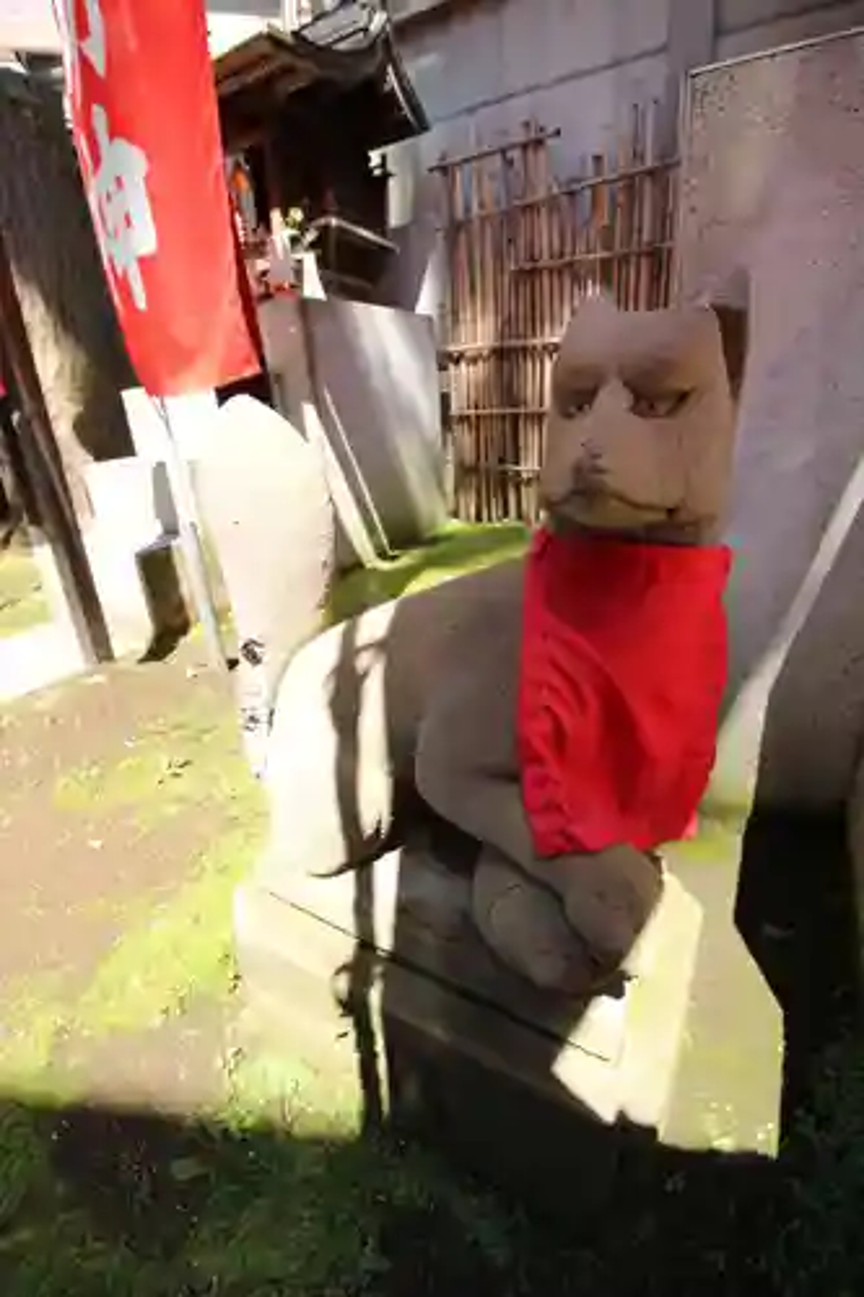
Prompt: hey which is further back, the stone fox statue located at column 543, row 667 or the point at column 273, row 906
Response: the point at column 273, row 906

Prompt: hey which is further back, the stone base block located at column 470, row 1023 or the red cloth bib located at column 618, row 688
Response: the stone base block

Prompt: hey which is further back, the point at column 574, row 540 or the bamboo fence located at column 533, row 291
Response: the bamboo fence located at column 533, row 291

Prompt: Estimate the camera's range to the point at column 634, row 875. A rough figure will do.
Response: 77 cm

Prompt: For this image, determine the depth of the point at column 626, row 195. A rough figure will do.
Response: 278 cm

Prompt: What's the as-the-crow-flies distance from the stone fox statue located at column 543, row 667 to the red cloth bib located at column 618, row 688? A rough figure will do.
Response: 6 cm

